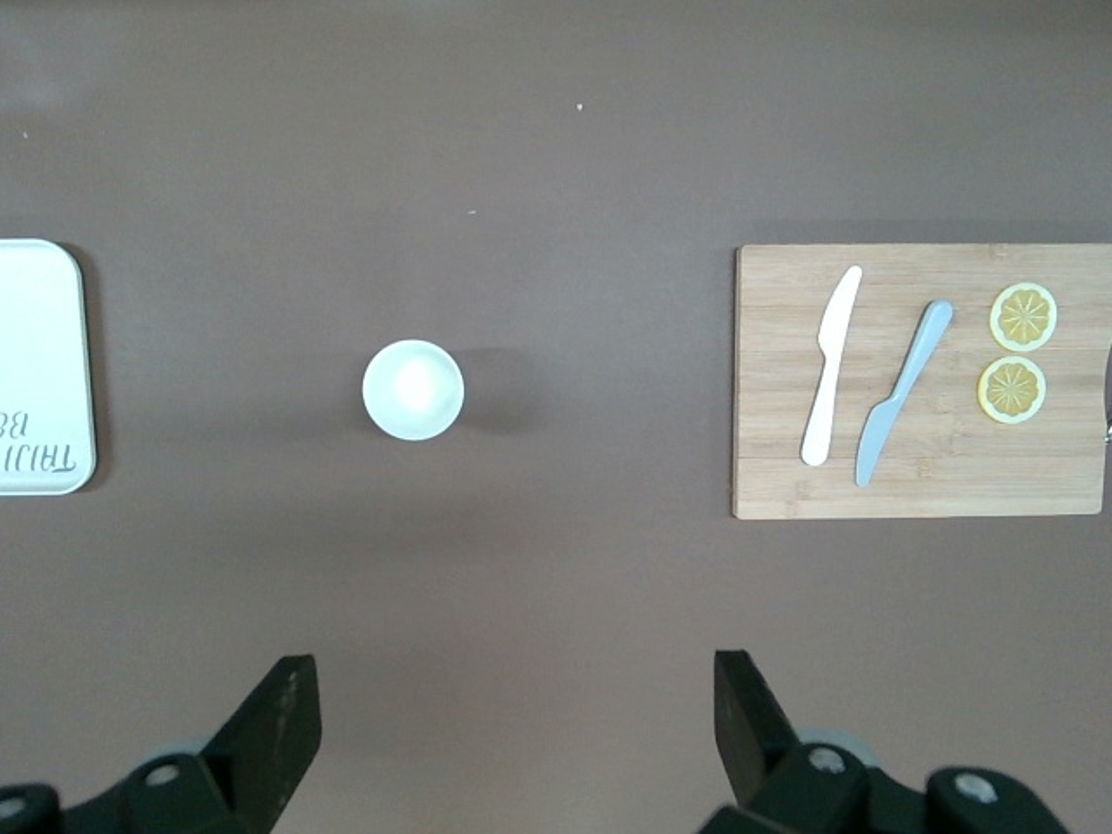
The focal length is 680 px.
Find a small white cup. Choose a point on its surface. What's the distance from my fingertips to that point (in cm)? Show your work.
Where the fingertips would meet: pixel (515, 664), depth: about 16.4 cm
Small white cup: pixel (410, 381), depth: about 50.8 cm
Forward = object depth - fingertip depth = 50.8 - 16.4 = 34.4 cm
Right of the fingertips: about -10.2 cm
Down from the fingertips: about -8.9 cm
Distance = sqrt(forward^2 + right^2 + down^2) = sqrt(34.4^2 + (-10.2)^2 + (-8.9)^2) = 37.0 cm
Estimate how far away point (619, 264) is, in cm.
58.0
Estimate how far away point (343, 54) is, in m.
0.56
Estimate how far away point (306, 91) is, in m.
0.56
